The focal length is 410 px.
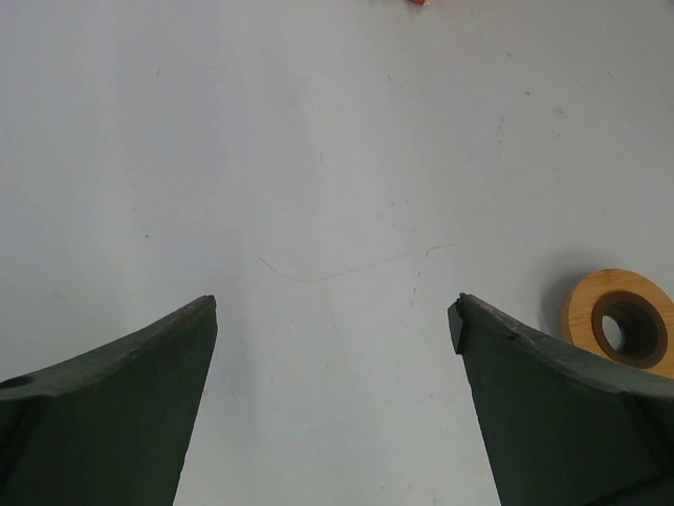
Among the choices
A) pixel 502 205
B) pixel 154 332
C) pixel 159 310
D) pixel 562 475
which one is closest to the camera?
pixel 562 475

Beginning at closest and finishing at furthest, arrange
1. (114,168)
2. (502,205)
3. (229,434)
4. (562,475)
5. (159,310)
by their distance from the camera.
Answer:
1. (562,475)
2. (229,434)
3. (159,310)
4. (114,168)
5. (502,205)

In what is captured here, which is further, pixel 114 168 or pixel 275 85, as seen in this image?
pixel 275 85

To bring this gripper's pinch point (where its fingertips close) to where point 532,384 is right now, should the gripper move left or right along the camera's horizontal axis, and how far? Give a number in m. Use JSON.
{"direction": "right", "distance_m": 0.045}

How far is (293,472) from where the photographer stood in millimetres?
286

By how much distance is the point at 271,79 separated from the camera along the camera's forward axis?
0.393 metres

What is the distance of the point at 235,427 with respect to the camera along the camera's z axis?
0.291 metres

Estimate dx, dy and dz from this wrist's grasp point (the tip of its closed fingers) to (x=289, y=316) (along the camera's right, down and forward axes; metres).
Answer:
(-0.038, 0.029, 0.171)

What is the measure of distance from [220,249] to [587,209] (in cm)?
33.3

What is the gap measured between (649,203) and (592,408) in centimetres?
41.5

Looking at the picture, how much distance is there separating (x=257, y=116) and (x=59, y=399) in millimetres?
348

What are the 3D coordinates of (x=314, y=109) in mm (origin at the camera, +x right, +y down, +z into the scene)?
(-25, -138, 386)

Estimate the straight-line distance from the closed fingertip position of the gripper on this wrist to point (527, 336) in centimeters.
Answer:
6.7

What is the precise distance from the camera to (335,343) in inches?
12.51

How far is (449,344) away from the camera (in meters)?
0.327

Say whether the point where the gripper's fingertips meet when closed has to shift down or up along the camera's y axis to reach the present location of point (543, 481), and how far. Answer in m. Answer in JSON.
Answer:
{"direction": "down", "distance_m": 0.031}

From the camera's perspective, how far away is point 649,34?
1.534 ft

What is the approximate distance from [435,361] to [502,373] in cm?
22.0

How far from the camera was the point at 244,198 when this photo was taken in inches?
13.74

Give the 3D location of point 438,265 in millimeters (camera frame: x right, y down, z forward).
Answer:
(83, 7, 348)

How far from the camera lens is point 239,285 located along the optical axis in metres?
0.325

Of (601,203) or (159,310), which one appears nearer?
(159,310)

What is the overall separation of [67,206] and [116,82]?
0.417ft

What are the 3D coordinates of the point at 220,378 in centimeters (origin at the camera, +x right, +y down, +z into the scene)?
(-8.8, 9.0, 30.1)

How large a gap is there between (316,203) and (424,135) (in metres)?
0.127

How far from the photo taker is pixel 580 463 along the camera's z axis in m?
0.074
